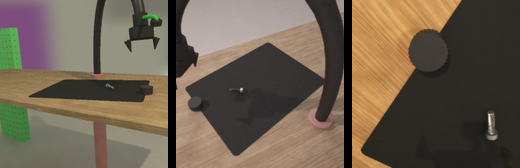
Going straight from the spot at (440, 13) to the cap at (428, 50) covers 0.058 m.
Going straight from the bolt at (491, 130) to the spot at (396, 110) covers 0.181 m.
Going straight from the spot at (438, 42) to the spot at (511, 82) covers 0.149 m.
Going straight from the spot at (493, 131) to the spot at (400, 3) covers 0.271 m.
Seen from the camera, the bolt at (491, 130) lies at a depth of 0.345 m.
The spot at (440, 13) is at a depth of 0.270 m.
Between the spot at (511, 82) and the cap at (428, 50), the one that comes first in depth is the cap at (428, 50).
